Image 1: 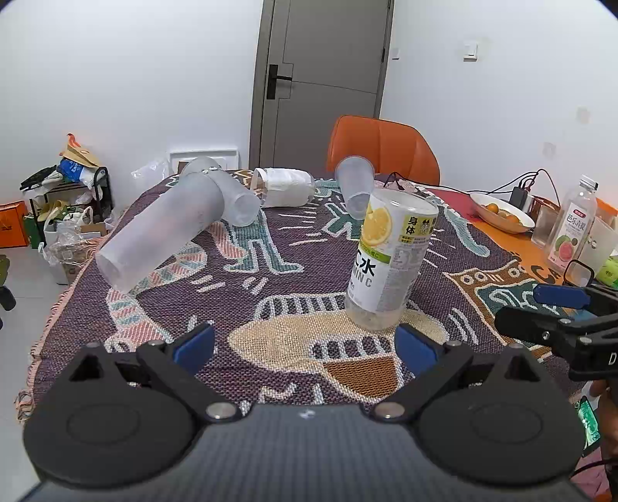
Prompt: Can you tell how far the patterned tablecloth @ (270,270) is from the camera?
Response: 34.0 cm

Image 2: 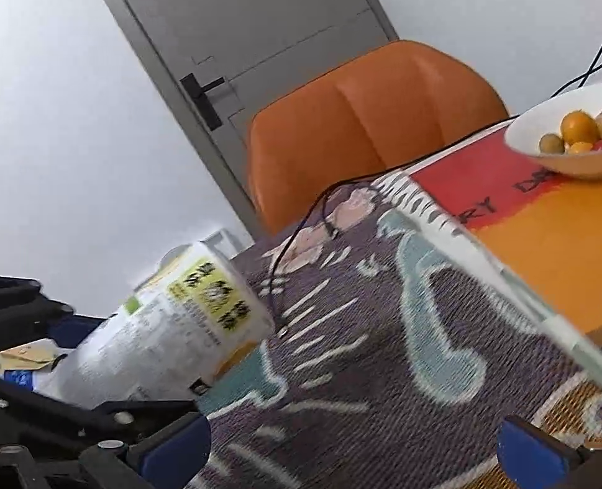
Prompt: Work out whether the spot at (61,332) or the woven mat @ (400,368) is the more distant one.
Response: the woven mat @ (400,368)

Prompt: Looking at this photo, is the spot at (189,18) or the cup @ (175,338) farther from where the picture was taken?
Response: the spot at (189,18)

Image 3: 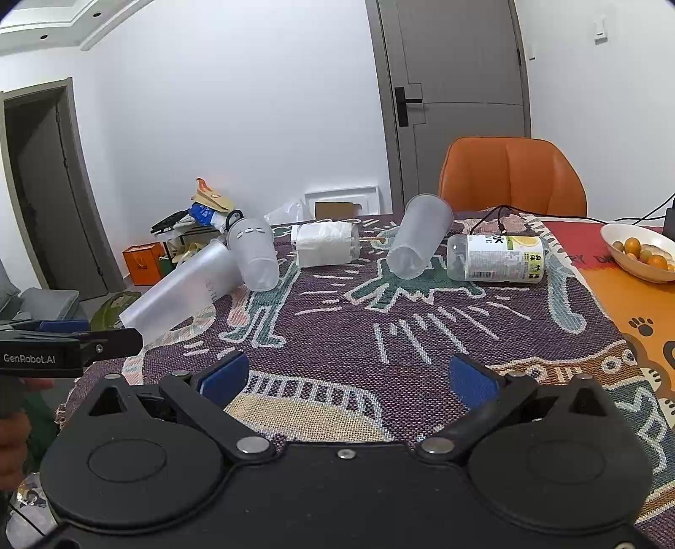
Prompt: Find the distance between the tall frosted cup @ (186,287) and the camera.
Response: 39.2 cm

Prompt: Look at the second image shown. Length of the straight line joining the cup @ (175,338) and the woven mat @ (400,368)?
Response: 12.6 cm

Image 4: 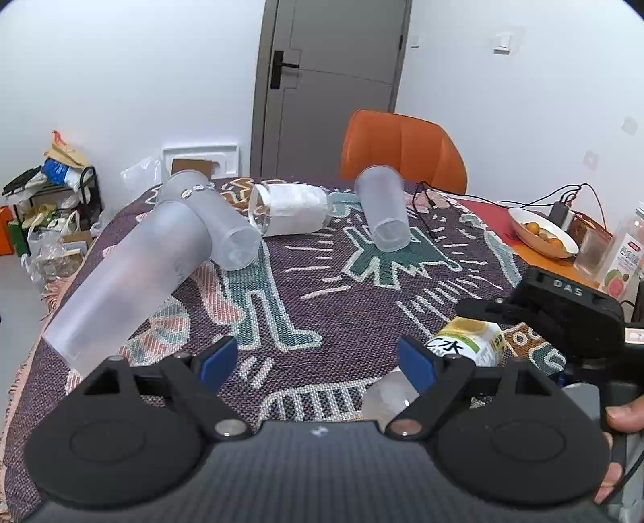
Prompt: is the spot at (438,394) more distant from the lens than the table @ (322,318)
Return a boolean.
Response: false

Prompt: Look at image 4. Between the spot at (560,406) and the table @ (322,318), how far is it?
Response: 24.2 cm

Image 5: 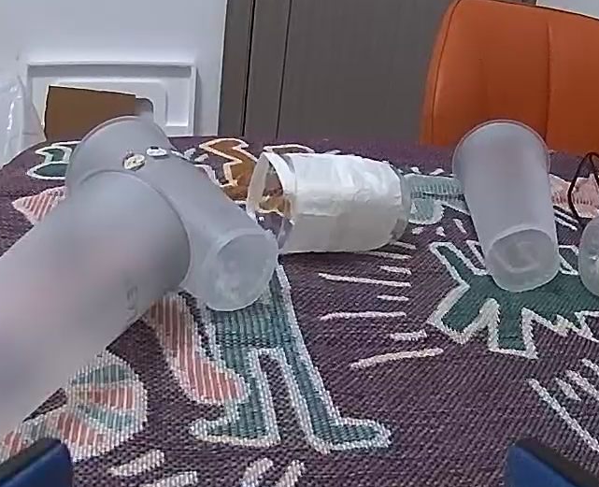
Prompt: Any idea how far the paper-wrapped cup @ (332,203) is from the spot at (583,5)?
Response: 148.1 cm

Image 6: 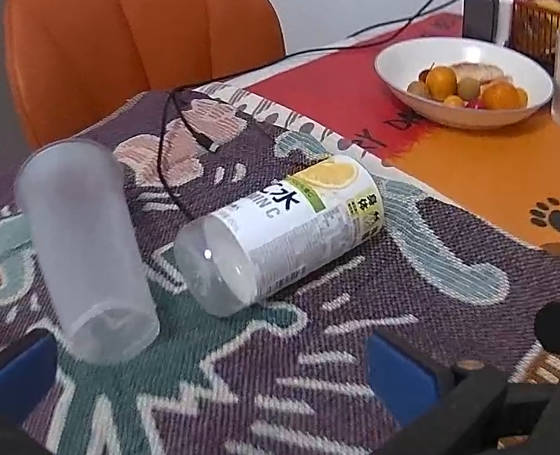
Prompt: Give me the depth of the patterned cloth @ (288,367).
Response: 29.0 cm

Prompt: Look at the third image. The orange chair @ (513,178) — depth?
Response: 80.8 cm

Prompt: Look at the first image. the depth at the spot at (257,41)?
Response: 135.6 cm

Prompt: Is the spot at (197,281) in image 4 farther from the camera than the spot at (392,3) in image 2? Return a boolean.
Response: false

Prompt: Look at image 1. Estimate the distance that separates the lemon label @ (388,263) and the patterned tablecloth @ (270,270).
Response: 15.6 cm

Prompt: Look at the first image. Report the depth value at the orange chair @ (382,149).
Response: 99.7 cm

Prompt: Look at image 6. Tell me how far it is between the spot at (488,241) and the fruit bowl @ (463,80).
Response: 25.8 cm

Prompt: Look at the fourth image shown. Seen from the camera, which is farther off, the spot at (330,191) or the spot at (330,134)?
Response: the spot at (330,134)

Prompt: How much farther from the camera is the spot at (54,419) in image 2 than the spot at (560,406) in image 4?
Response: 9.2 cm

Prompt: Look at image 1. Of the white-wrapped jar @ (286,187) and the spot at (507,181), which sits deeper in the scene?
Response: the spot at (507,181)

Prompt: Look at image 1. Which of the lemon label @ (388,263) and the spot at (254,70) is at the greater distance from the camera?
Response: the spot at (254,70)

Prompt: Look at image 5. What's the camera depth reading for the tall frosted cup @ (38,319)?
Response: 30.3 cm

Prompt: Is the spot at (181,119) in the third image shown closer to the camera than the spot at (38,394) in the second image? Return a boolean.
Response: false

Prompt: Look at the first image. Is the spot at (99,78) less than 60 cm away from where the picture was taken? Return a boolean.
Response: false

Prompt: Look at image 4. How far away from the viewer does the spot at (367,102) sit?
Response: 160.3 cm

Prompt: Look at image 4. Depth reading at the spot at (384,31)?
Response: 134.1 cm

